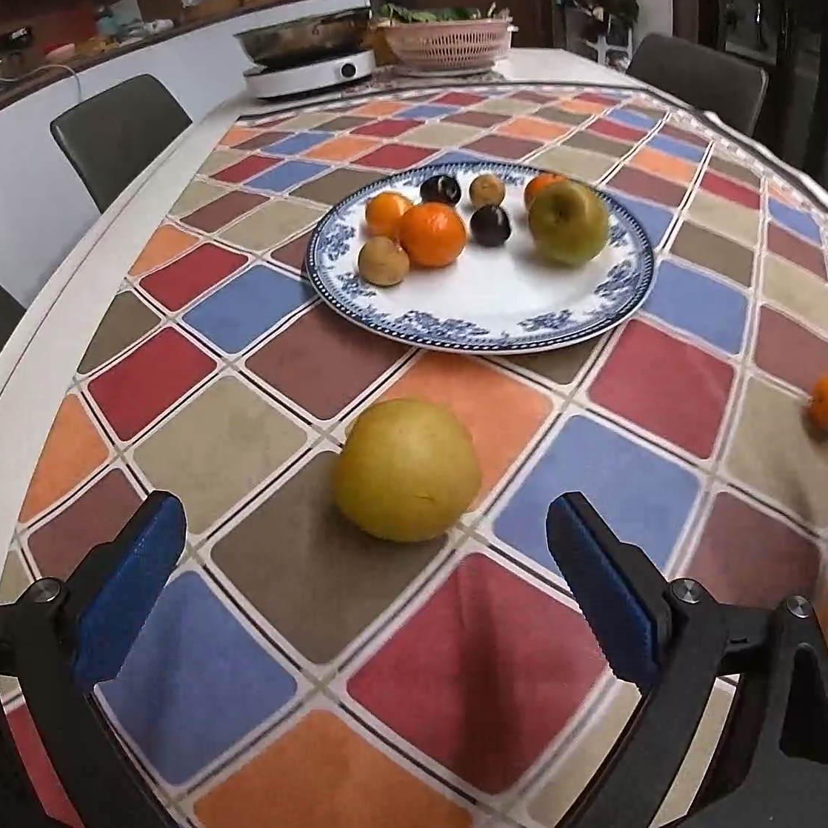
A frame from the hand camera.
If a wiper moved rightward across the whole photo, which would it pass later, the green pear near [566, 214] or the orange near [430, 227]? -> The green pear.
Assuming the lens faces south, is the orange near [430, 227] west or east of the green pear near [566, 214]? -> East.
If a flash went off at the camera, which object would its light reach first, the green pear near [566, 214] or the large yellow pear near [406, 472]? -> The large yellow pear.
